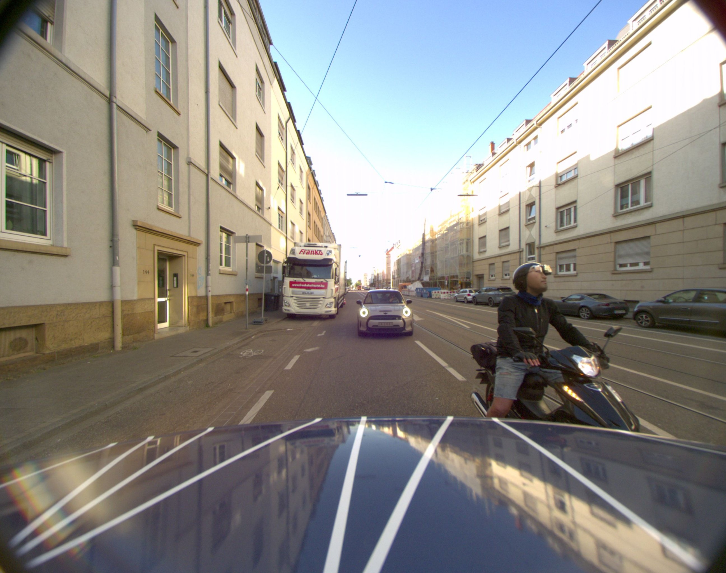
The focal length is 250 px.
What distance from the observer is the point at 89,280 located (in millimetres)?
5089

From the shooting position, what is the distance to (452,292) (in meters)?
31.2

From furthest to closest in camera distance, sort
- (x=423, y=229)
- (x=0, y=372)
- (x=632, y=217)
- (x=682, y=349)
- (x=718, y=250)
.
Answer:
(x=423, y=229), (x=632, y=217), (x=718, y=250), (x=682, y=349), (x=0, y=372)

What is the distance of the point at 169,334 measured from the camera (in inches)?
296

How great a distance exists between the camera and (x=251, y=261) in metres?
13.2

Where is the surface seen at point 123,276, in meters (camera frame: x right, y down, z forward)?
(-5.53, -0.29, 5.85)

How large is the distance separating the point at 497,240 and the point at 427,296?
13.1 m

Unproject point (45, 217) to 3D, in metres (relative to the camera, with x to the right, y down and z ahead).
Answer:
(-5.63, -1.27, 4.50)

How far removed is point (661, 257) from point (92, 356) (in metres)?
21.1

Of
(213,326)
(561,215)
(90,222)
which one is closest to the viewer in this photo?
(90,222)

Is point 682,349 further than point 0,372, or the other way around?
point 682,349

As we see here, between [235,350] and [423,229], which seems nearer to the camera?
[235,350]

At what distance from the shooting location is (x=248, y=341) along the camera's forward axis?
764cm

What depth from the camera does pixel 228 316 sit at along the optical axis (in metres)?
11.0

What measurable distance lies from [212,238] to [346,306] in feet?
43.9

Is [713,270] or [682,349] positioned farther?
[713,270]

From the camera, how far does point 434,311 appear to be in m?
16.5

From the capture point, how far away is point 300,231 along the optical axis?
85.7 feet

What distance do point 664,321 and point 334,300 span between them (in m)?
12.5

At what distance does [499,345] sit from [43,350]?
22.7ft

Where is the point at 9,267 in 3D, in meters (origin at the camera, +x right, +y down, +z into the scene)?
(-5.44, -0.33, 3.91)

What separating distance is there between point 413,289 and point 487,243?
1749 cm

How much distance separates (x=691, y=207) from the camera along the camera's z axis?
1109cm
